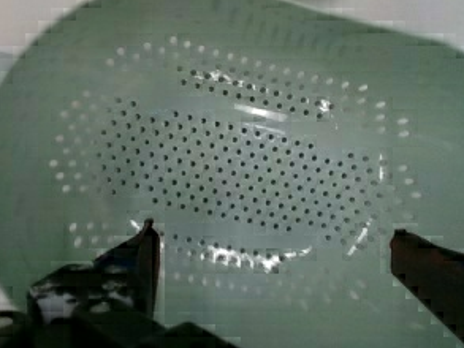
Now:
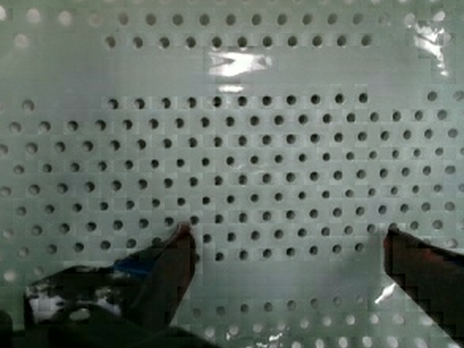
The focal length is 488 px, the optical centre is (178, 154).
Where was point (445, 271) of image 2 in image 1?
on the gripper
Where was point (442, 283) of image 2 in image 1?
on the gripper
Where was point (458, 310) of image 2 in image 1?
on the gripper
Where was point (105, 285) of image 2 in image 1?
on the gripper
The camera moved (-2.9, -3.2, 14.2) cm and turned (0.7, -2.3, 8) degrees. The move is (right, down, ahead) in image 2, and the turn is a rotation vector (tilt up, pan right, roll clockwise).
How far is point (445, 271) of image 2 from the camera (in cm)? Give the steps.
Same point in image 1: it moves with the camera, so can't triangulate
Estimated depth ≈ 13.5 cm
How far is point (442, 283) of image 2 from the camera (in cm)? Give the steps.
Same point in image 1: it moves with the camera, so can't triangulate
Estimated depth ≈ 13.8 cm
